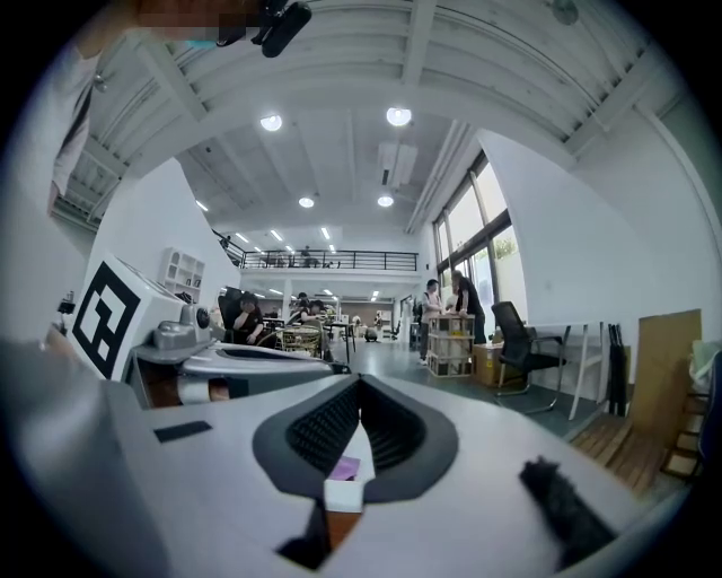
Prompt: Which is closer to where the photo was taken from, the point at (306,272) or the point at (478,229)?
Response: the point at (478,229)

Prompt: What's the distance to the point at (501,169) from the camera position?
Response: 2.01 m

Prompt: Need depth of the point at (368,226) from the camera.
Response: 6.75 m

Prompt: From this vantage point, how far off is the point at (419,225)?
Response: 6.16 m

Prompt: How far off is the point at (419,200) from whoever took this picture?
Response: 5.05 m

